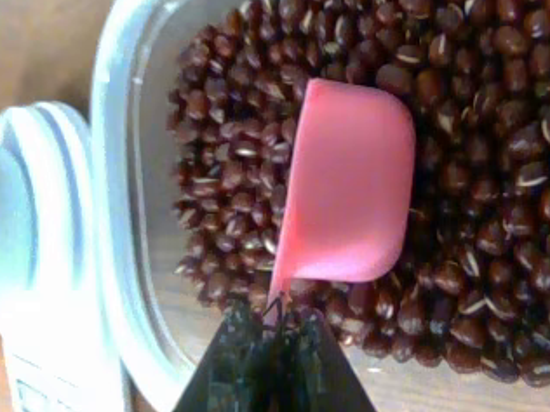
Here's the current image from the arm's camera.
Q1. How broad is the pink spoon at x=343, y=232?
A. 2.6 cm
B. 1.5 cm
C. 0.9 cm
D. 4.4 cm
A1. A. 2.6 cm

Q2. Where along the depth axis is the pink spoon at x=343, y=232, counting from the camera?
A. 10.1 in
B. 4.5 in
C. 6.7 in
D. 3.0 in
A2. B. 4.5 in

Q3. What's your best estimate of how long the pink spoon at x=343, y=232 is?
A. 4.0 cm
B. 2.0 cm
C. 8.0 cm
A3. A. 4.0 cm

